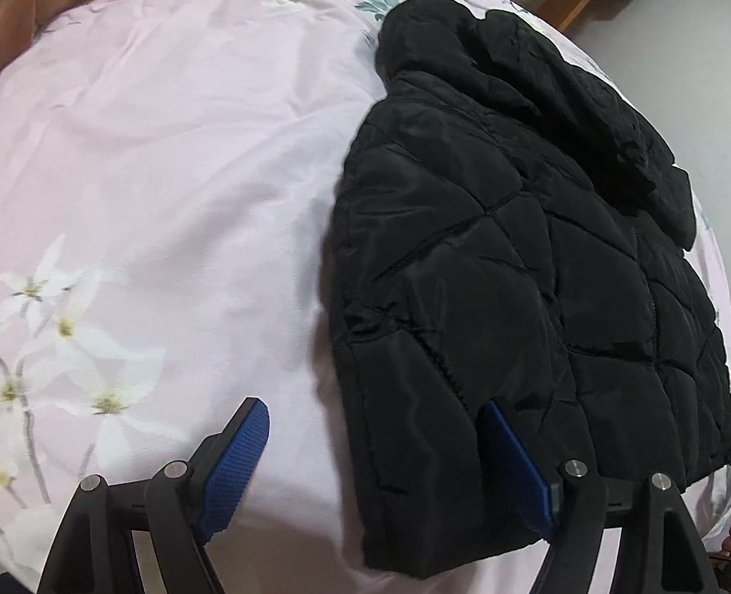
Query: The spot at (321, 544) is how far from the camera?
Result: about 4.0 inches
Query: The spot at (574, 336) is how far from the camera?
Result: about 6.4 inches
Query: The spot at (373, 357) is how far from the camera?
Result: about 4.5 inches
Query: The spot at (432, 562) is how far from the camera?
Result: about 3.4 inches
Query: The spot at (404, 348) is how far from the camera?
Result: about 4.5 inches
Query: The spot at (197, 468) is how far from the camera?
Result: about 2.7 inches
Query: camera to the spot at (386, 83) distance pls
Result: about 9.3 inches
